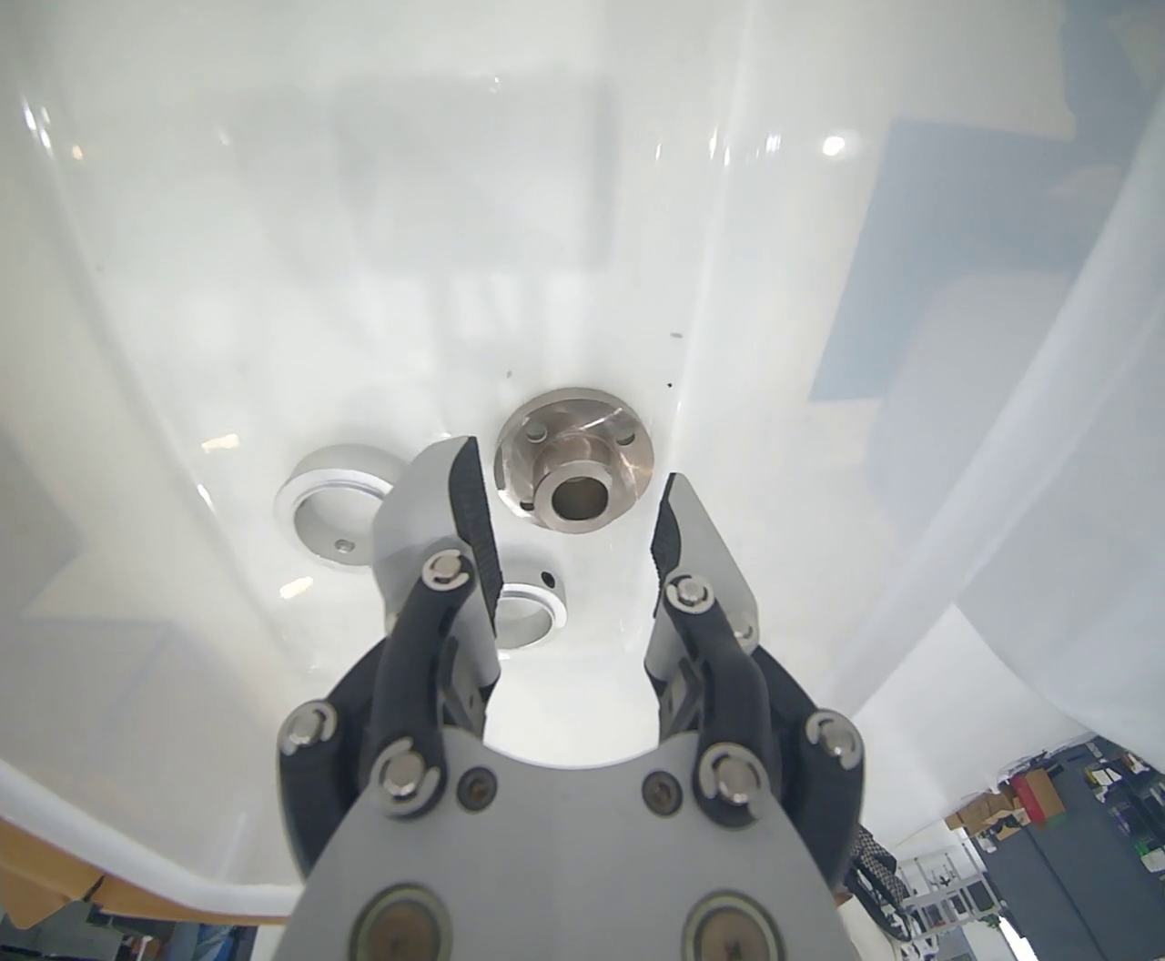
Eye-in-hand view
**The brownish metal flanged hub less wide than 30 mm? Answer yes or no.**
no

